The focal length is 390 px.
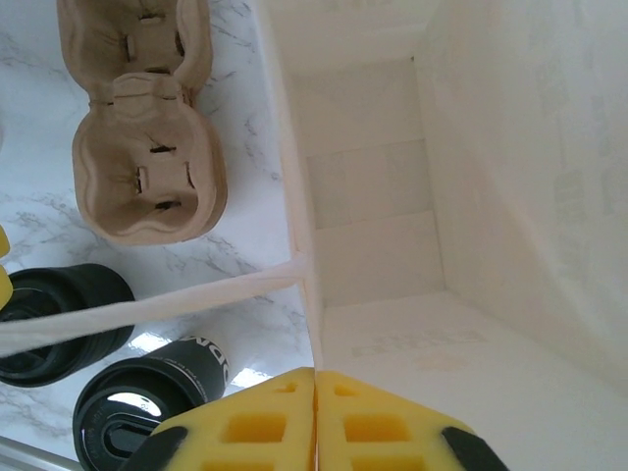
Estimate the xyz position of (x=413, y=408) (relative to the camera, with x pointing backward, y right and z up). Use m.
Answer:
(-0.070, 0.018, -0.031)

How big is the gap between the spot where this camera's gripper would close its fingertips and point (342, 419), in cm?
2.7

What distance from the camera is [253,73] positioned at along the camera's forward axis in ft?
1.12

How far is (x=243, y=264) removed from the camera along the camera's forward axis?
35.1 centimetres

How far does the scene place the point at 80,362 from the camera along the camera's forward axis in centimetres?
29.3

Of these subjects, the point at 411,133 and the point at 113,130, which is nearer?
the point at 113,130

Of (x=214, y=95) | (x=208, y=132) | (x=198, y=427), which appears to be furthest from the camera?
(x=214, y=95)

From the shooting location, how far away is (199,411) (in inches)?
2.75

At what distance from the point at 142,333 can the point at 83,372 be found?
72mm

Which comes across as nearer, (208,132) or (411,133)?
(208,132)

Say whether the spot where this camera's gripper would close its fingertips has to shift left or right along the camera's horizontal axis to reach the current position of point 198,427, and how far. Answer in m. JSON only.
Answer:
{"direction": "left", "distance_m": 0.020}

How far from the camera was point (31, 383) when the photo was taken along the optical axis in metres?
0.28

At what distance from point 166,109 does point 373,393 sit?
0.891 feet

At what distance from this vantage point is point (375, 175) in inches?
13.35

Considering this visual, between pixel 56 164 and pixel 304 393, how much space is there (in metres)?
0.38

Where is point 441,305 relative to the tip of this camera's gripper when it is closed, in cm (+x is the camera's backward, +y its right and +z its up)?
(-20.6, 9.8, -1.6)

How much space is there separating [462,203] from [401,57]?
0.14 m

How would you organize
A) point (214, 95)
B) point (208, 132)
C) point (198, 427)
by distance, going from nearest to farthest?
point (198, 427) → point (208, 132) → point (214, 95)

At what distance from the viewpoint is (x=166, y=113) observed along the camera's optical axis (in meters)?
0.28

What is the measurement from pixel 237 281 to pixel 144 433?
14.6 cm

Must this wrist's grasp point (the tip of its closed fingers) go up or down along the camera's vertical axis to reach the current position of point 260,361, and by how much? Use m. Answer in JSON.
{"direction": "down", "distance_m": 0.077}

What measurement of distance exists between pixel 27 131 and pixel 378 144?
32.6 cm

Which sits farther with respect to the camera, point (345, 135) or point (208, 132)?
point (345, 135)

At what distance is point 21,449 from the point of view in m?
0.38

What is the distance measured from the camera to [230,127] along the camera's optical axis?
1.136 ft

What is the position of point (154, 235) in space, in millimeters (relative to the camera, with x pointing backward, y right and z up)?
(-283, -117, 2)

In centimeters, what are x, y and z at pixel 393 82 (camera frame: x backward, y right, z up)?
(-33.4, 6.9, 13.5)
